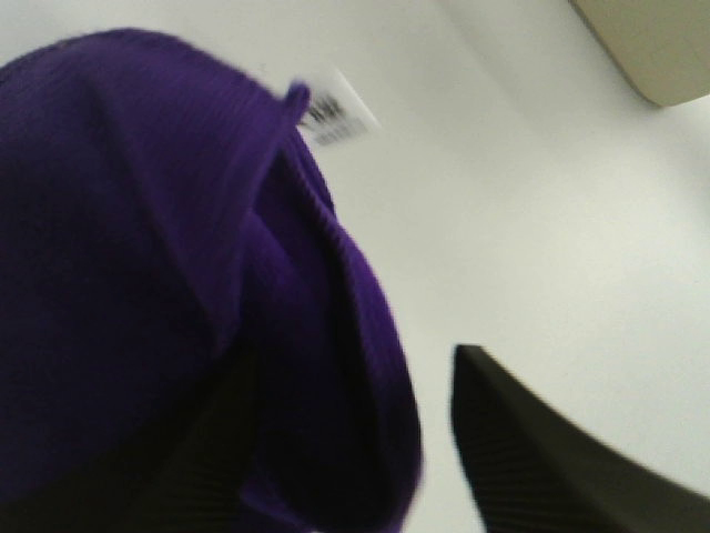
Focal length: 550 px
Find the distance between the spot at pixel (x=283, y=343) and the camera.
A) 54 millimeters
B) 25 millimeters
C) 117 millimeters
C)

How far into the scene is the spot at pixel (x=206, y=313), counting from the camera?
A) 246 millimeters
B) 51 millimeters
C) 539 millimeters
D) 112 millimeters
D)

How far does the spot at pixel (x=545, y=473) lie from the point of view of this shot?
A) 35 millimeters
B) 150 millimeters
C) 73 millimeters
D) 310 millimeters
C)

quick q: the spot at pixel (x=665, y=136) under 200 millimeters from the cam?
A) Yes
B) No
B)

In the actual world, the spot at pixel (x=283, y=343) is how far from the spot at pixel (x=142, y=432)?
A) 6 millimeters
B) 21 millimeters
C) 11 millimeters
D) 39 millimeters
D)

